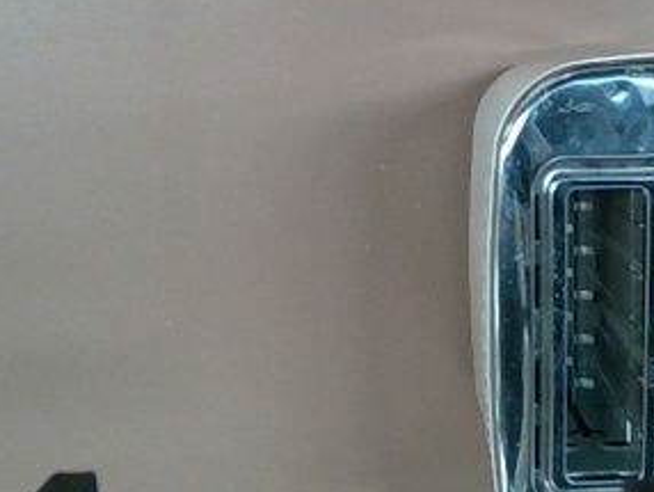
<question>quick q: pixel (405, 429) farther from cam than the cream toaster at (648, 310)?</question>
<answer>yep</answer>
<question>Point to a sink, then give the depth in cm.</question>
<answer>I don't see a sink.</answer>
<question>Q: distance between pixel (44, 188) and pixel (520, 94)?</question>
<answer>34.2 cm</answer>
